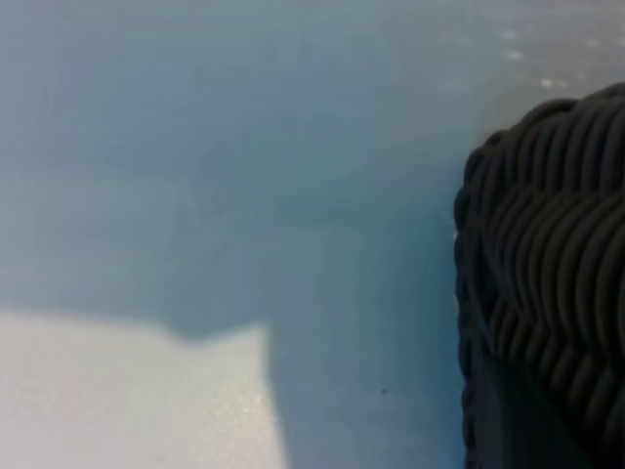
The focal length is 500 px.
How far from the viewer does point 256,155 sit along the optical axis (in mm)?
116

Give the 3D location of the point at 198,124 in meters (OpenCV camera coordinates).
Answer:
(-0.026, -0.021, 0.111)

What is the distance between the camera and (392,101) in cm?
12.4

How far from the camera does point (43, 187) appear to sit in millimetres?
103

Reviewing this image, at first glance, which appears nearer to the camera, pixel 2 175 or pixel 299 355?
pixel 2 175

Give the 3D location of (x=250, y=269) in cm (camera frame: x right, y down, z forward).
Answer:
(-1.6, 1.1, 12.1)

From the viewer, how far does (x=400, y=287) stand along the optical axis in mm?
135

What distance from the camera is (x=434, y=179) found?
0.132 m

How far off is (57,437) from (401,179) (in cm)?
10.0

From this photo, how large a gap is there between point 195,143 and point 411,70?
0.055 m

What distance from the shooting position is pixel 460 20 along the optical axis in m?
0.126

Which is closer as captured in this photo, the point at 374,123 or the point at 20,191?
the point at 20,191

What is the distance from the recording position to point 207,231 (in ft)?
0.379

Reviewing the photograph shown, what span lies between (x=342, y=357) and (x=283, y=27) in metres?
0.083

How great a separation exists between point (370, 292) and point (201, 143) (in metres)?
0.057

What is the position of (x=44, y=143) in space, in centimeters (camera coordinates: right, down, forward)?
(-5.5, -1.6, 10.2)

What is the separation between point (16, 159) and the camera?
0.101 meters

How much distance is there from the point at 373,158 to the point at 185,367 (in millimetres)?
68

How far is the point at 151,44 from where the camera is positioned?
105 millimetres

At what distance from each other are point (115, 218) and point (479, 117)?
93mm
